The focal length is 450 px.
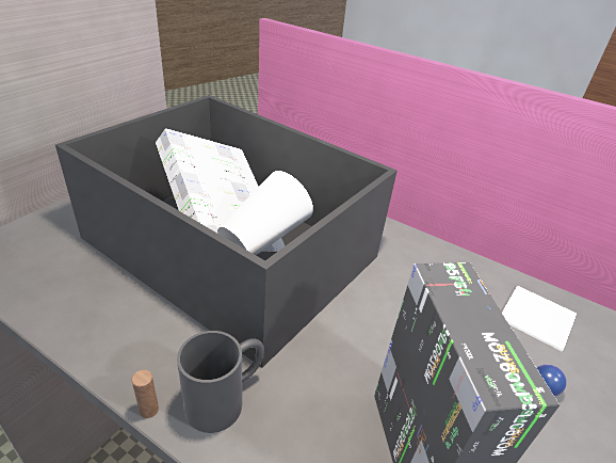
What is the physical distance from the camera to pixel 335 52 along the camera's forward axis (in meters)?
1.062

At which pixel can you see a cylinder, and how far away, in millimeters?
[145,394], 486 millimeters

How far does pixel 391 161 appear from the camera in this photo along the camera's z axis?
1.114 m

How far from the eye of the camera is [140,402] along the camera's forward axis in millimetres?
495

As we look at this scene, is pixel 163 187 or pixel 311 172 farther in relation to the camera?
pixel 163 187

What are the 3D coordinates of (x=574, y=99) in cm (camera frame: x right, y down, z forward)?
(49.3, -24.3, 84.2)

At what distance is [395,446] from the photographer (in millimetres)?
486

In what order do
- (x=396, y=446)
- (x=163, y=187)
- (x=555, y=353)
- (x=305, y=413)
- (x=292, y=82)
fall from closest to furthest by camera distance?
(x=396, y=446)
(x=305, y=413)
(x=555, y=353)
(x=163, y=187)
(x=292, y=82)

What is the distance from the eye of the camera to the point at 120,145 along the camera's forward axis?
734 mm

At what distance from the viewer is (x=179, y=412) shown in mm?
523

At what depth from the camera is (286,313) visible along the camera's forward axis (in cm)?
57.0

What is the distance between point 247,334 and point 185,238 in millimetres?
141

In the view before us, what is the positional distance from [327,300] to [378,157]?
557mm

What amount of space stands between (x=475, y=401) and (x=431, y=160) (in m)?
0.804

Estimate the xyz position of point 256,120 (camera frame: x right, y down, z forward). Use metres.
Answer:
(-0.090, -0.195, 0.798)

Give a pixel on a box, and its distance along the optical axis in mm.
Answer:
(457, 387), 349 mm

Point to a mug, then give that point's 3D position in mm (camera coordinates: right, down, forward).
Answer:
(212, 362), at (-112, 154, 531)

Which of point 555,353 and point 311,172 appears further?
point 311,172

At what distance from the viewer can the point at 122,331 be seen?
60.9 cm

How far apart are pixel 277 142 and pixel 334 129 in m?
0.404
